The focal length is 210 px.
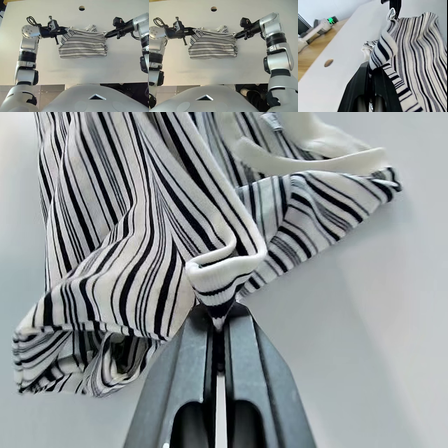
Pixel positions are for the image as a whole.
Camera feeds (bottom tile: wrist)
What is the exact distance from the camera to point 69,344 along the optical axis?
14.3 cm

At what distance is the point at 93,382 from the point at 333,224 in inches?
7.54

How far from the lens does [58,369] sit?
14.6 centimetres

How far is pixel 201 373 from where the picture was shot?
60 millimetres

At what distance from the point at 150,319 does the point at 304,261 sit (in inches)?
4.19

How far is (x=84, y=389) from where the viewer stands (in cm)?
15.0

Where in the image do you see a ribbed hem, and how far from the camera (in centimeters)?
(224, 280), 7.0 centimeters

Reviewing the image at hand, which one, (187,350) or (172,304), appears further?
(172,304)

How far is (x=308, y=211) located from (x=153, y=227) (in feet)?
0.33

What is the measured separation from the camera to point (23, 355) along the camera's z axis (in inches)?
5.40

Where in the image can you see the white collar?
(308, 165)

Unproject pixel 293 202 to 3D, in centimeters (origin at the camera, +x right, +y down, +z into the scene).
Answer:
(4.5, -5.8, 13.6)

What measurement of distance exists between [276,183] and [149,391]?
136mm

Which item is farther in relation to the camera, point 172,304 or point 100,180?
point 100,180

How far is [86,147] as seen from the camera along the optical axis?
0.17 metres

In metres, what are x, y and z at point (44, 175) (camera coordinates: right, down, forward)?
(-0.166, -0.109, 0.196)

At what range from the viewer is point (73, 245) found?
0.536 feet

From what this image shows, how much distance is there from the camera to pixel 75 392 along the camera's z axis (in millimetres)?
152

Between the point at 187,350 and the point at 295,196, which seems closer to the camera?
the point at 187,350
